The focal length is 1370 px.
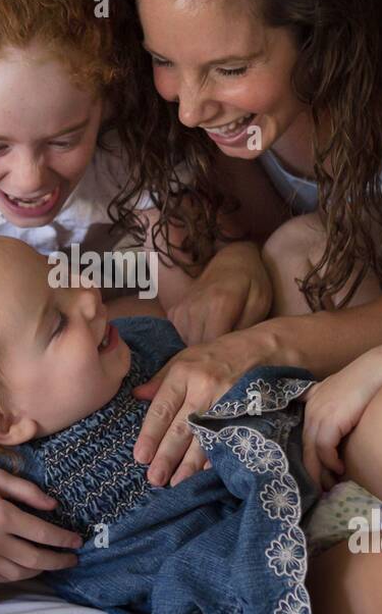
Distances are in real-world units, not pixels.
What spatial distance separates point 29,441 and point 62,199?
1.05 ft

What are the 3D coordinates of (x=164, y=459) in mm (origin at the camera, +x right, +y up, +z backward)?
(-26, -149, -1341)

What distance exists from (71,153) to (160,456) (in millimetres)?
375

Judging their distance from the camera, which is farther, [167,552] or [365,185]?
[365,185]

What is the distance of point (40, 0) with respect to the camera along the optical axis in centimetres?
145

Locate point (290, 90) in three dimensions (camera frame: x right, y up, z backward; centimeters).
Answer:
(11, 24, -150)

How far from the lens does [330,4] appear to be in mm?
1439

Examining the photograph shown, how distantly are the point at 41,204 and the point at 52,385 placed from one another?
0.26 metres

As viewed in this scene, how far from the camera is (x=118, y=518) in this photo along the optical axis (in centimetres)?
135

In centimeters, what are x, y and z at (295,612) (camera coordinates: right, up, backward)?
(9, -27, -121)

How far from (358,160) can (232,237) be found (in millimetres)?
317

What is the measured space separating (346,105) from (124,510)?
499 millimetres

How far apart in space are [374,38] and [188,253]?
40 centimetres

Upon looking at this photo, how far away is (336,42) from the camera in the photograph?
1.47 metres

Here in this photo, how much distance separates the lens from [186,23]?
1430 millimetres

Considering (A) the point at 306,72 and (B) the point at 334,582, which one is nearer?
(B) the point at 334,582

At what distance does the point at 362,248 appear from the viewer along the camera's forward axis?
5.17 ft

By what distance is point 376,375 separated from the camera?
133 centimetres

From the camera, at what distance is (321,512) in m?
1.31

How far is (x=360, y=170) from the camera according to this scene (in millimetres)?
1539

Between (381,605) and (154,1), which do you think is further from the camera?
(154,1)
